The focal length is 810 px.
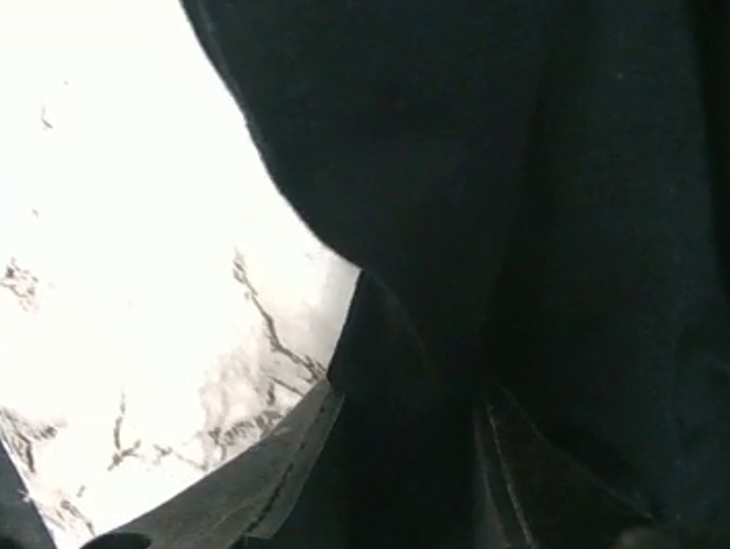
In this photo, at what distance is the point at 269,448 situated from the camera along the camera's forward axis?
0.346 ft

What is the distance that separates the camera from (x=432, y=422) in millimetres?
149

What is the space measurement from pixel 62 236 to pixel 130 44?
38mm

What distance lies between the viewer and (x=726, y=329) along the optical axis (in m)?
0.136

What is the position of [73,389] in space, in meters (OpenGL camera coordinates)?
(-0.057, -0.022, -0.164)

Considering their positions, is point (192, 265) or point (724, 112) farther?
point (192, 265)

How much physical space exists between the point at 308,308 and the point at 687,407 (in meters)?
0.071

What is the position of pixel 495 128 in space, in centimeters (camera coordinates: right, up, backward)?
(2.1, 2.3, -12.8)

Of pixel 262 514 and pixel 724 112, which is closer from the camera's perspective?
pixel 262 514

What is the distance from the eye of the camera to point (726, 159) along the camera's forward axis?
12.4 centimetres

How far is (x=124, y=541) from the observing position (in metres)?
0.077

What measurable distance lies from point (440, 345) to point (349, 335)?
0.054 ft

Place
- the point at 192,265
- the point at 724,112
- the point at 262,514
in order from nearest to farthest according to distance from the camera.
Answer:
the point at 262,514 < the point at 724,112 < the point at 192,265

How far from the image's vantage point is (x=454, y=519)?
0.156 metres

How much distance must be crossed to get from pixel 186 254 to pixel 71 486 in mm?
60

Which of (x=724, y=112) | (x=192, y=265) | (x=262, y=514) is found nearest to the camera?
(x=262, y=514)

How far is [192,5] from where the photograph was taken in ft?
0.433

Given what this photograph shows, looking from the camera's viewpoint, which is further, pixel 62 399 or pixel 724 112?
pixel 62 399

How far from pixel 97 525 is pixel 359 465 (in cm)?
6.1

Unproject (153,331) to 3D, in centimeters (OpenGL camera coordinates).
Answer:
(-3.9, -1.1, -15.6)

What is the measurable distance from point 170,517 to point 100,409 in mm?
85

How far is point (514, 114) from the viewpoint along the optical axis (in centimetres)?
12.7

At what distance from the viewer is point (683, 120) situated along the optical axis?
0.123m
